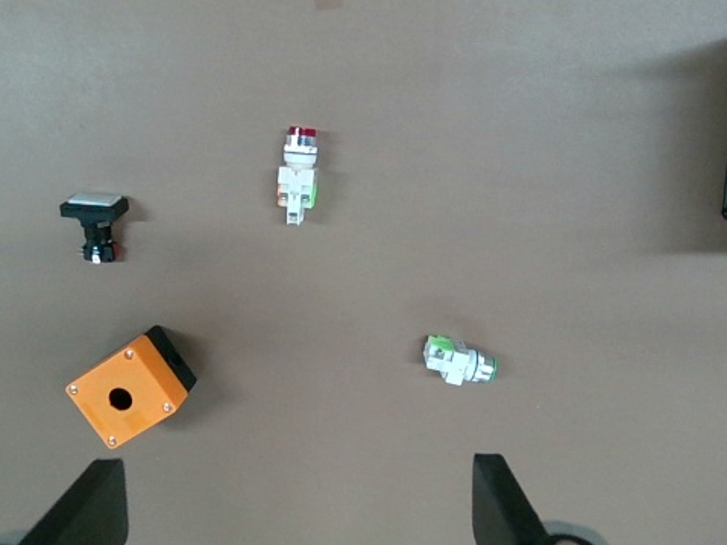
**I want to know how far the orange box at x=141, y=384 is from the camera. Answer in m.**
0.516

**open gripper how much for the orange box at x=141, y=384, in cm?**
9.7

